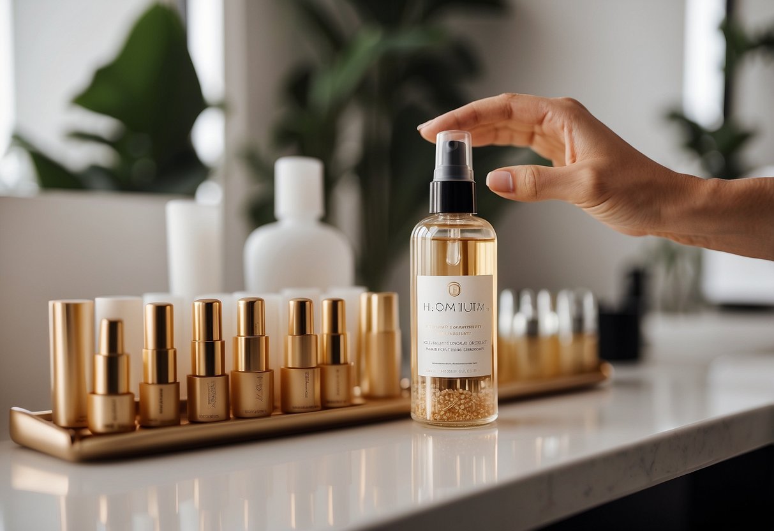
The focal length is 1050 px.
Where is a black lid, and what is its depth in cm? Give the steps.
Pixel: (453, 175)
Edges: (452, 213), (453, 131)
Apparent size = √((453 − 452)² + (213 − 131)²) = 82 px
Physical size ≈ 4.3 cm
Depth = focal length × physical size / apparent size = 1050 × 4.3 / 82 = 55.1 cm
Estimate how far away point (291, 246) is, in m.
0.675
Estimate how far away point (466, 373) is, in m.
0.545
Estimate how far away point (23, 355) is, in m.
0.599
